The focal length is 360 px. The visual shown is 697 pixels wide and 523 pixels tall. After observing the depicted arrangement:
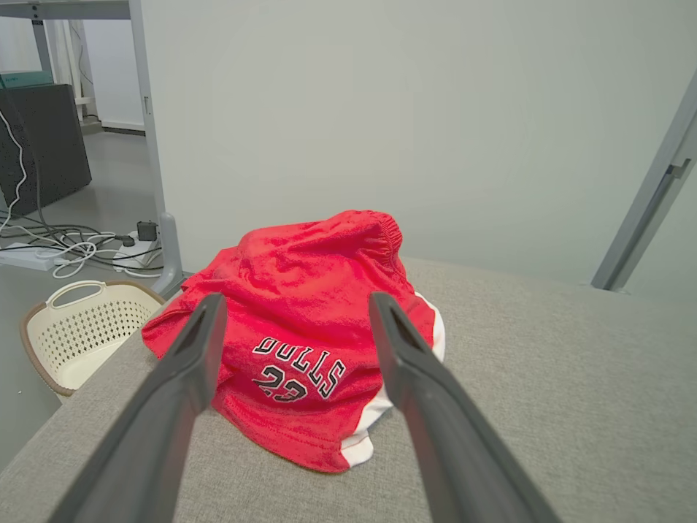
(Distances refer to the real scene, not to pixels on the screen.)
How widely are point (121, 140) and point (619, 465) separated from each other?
3.313 meters

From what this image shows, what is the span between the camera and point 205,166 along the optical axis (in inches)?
31.40

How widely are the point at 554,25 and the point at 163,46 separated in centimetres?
70.5

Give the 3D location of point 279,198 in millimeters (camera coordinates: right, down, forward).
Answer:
(-157, -142, 807)

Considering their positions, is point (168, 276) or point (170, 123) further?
point (168, 276)

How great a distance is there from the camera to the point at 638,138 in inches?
25.93

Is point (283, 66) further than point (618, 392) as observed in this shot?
Yes

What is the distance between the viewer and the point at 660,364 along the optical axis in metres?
0.342

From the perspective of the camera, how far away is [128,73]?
2.805 m

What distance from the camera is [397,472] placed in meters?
0.219

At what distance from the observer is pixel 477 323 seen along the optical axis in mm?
366

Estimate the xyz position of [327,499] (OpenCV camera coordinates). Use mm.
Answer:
(-12, 139, 200)

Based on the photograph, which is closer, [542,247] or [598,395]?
[598,395]

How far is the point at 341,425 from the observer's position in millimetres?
225

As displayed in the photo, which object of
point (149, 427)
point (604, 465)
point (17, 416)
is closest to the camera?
point (149, 427)

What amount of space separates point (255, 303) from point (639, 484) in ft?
0.912

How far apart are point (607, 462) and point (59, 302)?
3.093 feet

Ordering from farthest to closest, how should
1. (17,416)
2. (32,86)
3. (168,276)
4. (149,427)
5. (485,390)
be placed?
1. (32,86)
2. (168,276)
3. (17,416)
4. (485,390)
5. (149,427)

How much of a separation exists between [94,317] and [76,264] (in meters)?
0.463

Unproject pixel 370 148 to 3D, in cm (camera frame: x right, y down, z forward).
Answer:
(4.2, -22.3, 73.2)

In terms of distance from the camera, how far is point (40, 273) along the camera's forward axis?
101.0 centimetres

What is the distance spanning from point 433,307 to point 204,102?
2.148ft

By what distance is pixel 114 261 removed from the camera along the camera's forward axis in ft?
3.577
